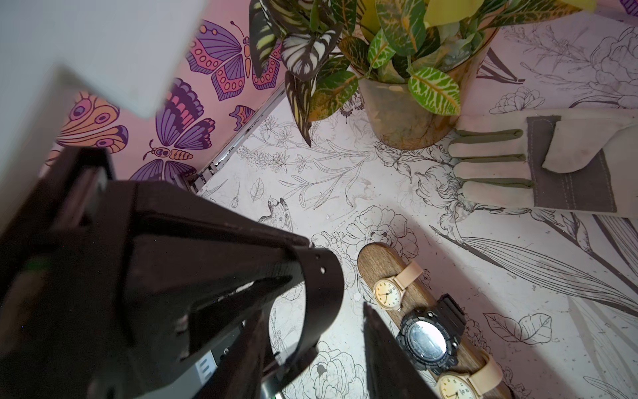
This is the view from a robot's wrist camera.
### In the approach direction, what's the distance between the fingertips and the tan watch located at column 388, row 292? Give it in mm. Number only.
118

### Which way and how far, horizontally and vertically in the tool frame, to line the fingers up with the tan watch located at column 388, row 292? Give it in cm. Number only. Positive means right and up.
[8.3, -11.5]

